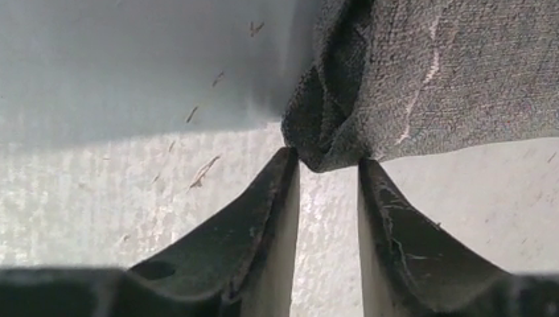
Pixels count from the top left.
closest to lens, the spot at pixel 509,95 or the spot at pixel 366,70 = the spot at pixel 366,70
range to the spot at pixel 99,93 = 13 cm
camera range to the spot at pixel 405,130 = 14 cm
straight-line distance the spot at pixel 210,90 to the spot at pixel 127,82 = 2 cm
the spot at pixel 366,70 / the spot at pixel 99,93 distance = 6 cm
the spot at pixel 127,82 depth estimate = 13 cm
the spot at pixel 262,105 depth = 15 cm
